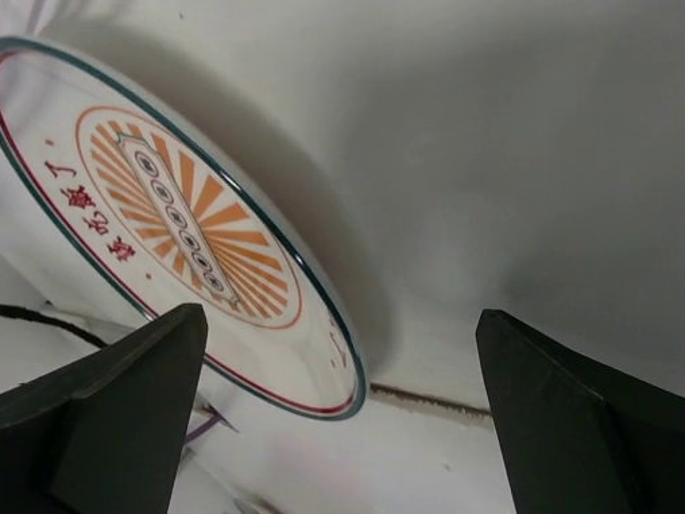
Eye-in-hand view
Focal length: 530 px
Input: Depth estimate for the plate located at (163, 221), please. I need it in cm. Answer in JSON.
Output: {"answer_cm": 24.2}
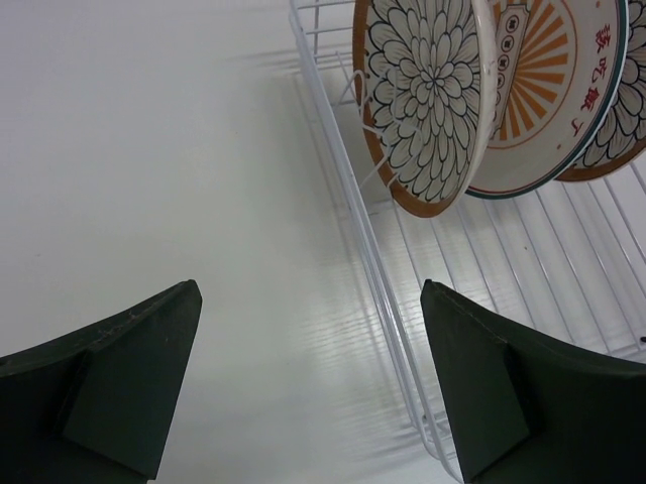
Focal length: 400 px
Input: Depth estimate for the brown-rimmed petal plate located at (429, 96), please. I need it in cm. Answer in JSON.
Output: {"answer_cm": 28.8}
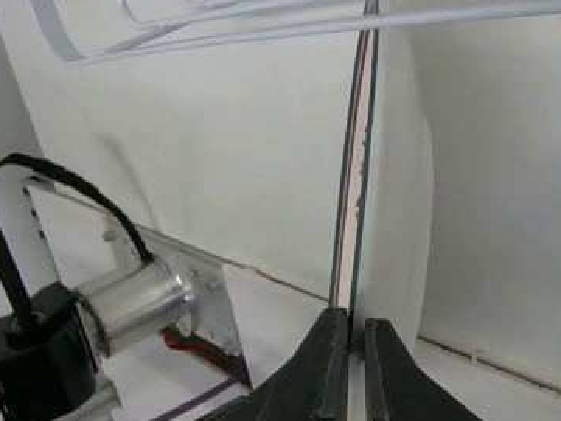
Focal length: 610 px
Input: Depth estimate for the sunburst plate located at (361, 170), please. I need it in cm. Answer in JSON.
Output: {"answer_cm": 15.2}
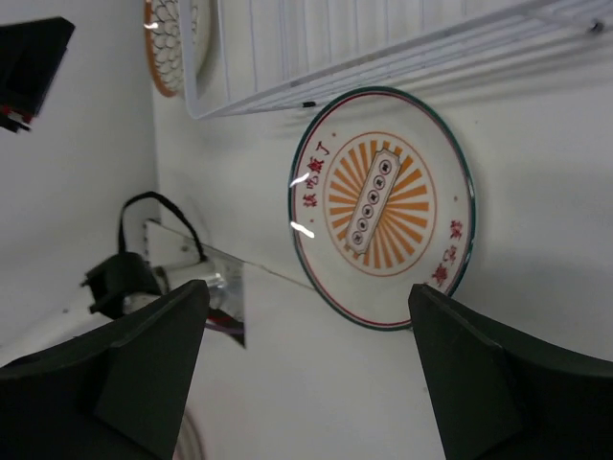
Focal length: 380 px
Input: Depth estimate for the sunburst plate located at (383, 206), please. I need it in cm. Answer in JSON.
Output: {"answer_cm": 31.8}
